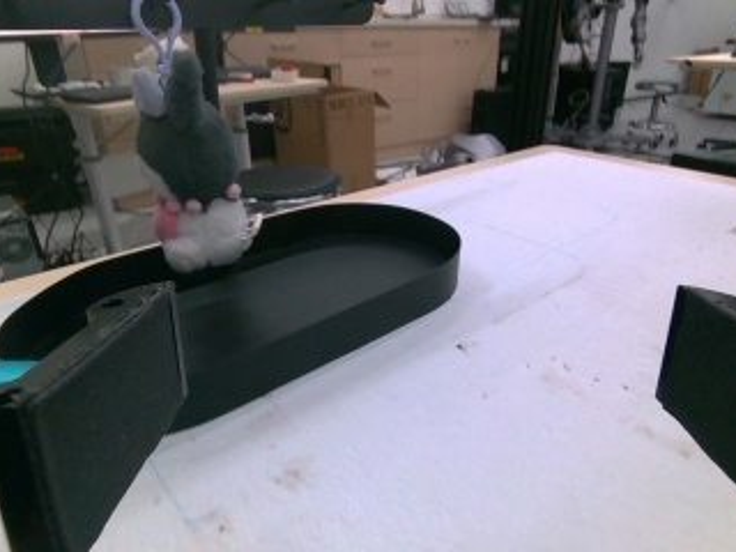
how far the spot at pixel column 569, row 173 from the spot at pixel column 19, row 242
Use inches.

57.9 inches

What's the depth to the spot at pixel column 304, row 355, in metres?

0.266 metres

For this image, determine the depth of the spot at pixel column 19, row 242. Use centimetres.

141.2 centimetres

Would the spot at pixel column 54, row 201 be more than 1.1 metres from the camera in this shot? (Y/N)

Y

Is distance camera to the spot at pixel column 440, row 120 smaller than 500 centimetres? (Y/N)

Y

